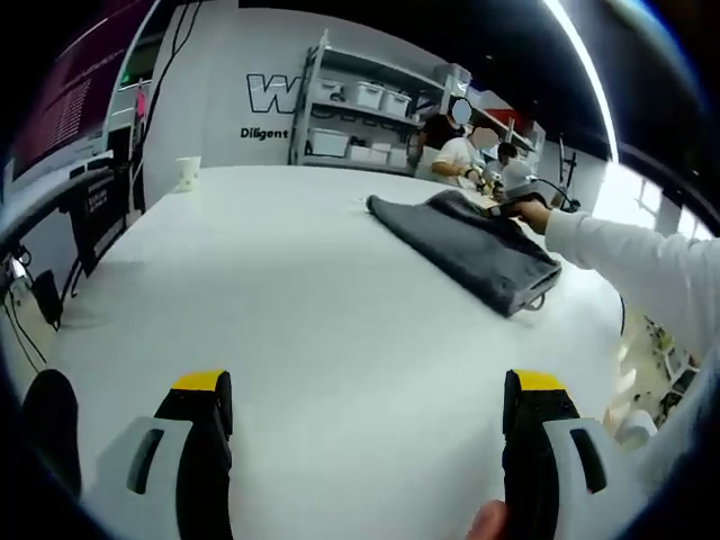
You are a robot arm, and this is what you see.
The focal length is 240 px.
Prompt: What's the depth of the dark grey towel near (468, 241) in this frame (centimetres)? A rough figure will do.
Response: Around 40cm.

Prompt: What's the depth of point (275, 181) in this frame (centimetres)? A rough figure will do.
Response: Around 62cm.

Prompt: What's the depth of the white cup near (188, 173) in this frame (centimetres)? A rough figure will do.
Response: Around 42cm.

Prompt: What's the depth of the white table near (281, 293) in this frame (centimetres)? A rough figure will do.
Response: Around 20cm.

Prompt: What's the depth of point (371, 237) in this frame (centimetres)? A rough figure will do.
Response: Around 35cm.

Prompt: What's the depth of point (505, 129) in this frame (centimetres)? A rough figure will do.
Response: Around 286cm.

